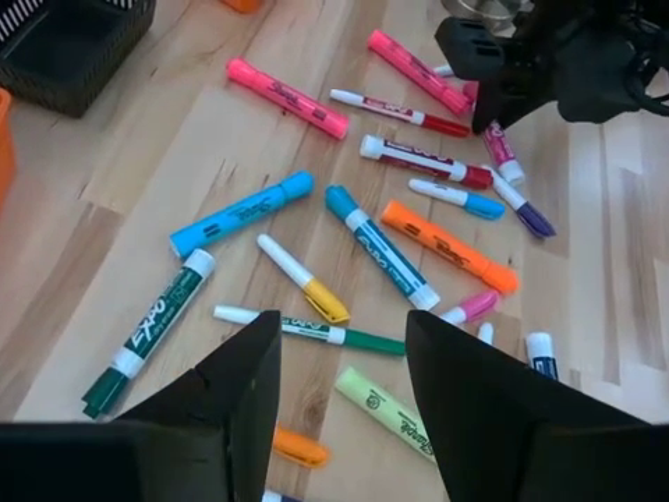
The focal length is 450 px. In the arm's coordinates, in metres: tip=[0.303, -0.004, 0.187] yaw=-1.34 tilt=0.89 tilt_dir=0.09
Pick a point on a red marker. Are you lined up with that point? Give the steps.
Red marker: at (417, 117)
Spot straight below the gripper: (270, 445)
Gap right in the image ≈ 0.124 m
Gap up in the image ≈ 0.285 m
Image right, in the arm's axes = (cos(yaw), sin(yaw)) = (cos(-1.34), sin(-1.34)) = (0.229, -0.973)
Image up, in the arm's axes = (-sin(yaw), cos(yaw)) = (0.973, 0.229)
Move = gap right × image right + gap up × image up = 0.124 × (0.229, -0.973) + 0.285 × (0.973, 0.229) = (0.306, -0.055) m
New position = tip + move = (0.303, -0.004) + (0.306, -0.055) = (0.609, -0.059) m
Distance to move = √(0.306² + (-0.055)²) = 0.311 m
Lined up (within 0.02 m)? 0.311 ≥ 0.02, so no
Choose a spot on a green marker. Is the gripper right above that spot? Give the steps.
Green marker: at (128, 361)
Spot straight below the gripper: (270, 445)
Gap right in the image ≈ -0.089 m
Gap up in the image ≈ 0.041 m
Image right, in the arm's axes = (cos(yaw), sin(yaw)) = (cos(-1.34), sin(-1.34)) = (0.229, -0.973)
Image up, in the arm's axes = (-sin(yaw), cos(yaw)) = (0.973, 0.229)
Move = gap right × image right + gap up × image up = -0.089 × (0.229, -0.973) + 0.041 × (0.973, 0.229) = (0.020, 0.096) m
New position = tip + move = (0.303, -0.004) + (0.020, 0.096) = (0.323, 0.092) m
Distance to move = √(0.020² + 0.096²) = 0.098 m
Lined up (within 0.02 m)? 0.098 ≥ 0.02, so no
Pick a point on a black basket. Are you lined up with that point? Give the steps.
Black basket: at (50, 46)
Spot straight below the gripper: (270, 445)
Gap right in the image ≈ -0.203 m
Gap up in the image ≈ 0.305 m
Image right, in the arm's axes = (cos(yaw), sin(yaw)) = (cos(-1.34), sin(-1.34)) = (0.229, -0.973)
Image up, in the arm's axes = (-sin(yaw), cos(yaw)) = (0.973, 0.229)
Move = gap right × image right + gap up × image up = -0.203 × (0.229, -0.973) + 0.305 × (0.973, 0.229) = (0.250, 0.267) m
New position = tip + move = (0.303, -0.004) + (0.250, 0.267) = (0.553, 0.263) m
Distance to move = √(0.250² + 0.267²) = 0.366 m
Lined up (within 0.02 m)? 0.366 ≥ 0.02, so no
